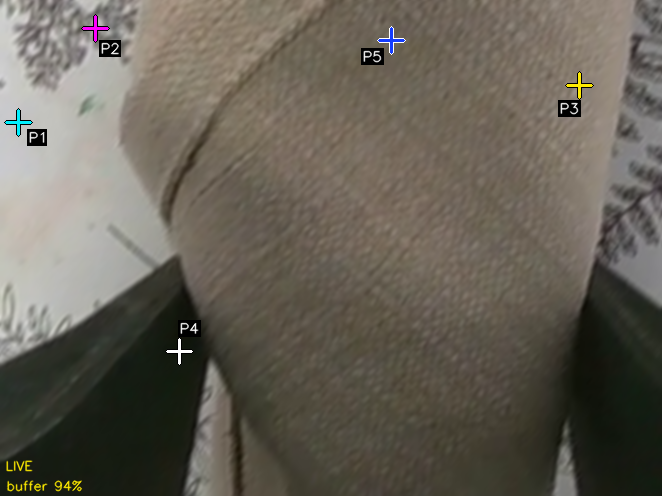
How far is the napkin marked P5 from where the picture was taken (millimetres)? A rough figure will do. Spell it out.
one hundred two millimetres

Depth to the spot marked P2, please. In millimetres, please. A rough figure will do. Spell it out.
one hundred fifty-six millimetres

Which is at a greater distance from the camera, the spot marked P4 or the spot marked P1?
the spot marked P1

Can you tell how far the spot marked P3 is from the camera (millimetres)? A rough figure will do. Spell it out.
one hundred eight millimetres

